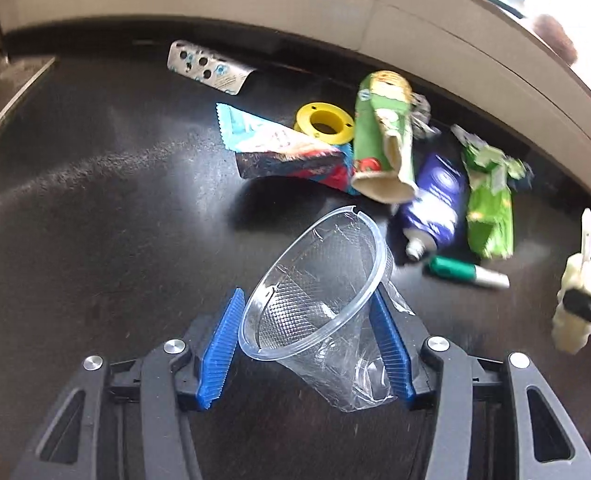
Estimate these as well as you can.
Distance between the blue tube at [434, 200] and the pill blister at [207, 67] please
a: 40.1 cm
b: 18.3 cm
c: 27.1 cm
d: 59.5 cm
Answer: c: 27.1 cm
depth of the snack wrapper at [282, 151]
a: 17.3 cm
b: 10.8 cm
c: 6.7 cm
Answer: a: 17.3 cm
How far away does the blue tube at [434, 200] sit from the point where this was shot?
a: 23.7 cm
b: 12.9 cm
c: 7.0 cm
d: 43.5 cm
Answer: a: 23.7 cm
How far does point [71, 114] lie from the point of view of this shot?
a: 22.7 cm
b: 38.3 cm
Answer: a: 22.7 cm
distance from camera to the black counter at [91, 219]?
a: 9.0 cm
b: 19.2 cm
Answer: b: 19.2 cm
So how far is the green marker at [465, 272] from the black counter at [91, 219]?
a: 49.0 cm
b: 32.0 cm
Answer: b: 32.0 cm
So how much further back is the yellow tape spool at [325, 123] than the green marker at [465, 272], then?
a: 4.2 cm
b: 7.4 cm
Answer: a: 4.2 cm
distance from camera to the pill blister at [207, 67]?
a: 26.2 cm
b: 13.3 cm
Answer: a: 26.2 cm
